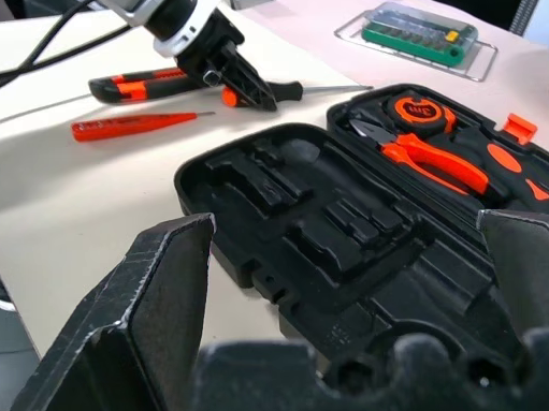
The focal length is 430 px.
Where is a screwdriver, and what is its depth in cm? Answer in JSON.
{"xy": [128, 125], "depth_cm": 35.9}
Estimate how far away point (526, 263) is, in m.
0.080
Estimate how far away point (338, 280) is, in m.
0.259
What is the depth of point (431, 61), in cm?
54.7
